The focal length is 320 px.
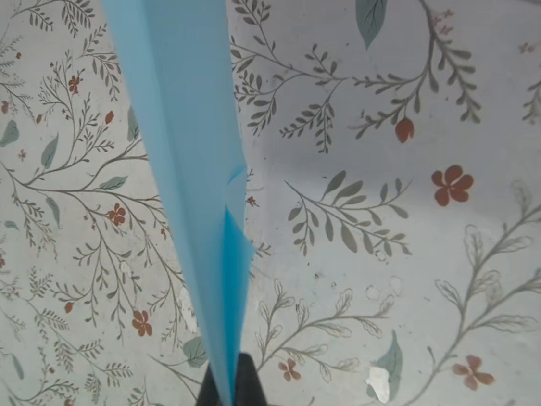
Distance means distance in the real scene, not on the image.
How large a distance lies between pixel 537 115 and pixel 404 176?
5.4 centimetres

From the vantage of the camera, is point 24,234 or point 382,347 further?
point 24,234

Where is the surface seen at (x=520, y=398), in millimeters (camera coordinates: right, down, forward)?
(105, 77, 155)

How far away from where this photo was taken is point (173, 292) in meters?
0.21

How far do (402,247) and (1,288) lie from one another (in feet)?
1.13

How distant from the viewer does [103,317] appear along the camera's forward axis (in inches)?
9.38

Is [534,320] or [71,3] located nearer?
[534,320]

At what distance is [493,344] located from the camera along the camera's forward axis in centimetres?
15.7

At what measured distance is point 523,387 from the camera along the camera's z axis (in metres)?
0.15

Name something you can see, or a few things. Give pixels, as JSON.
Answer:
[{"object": "folded blue paper", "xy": [168, 53]}]

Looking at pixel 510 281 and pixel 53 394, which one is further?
pixel 53 394

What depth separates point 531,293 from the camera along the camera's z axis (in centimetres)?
15.1

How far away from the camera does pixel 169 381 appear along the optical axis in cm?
22.0

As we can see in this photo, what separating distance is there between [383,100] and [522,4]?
0.06 m

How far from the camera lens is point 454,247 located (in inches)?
6.25

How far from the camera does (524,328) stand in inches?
6.00

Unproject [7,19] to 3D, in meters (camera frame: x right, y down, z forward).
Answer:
(-0.238, -0.155, 0.259)

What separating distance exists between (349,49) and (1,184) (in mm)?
316
